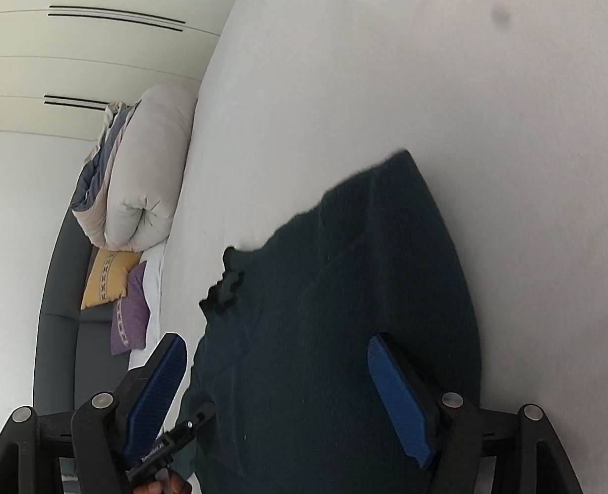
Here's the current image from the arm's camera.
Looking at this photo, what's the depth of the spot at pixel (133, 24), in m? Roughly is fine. 1.56
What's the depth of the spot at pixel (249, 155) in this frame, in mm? 504
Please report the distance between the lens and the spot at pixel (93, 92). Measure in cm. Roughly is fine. 196
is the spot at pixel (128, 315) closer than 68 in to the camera Yes
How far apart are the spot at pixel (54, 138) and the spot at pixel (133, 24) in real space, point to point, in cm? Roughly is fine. 150
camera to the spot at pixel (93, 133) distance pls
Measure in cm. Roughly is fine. 232
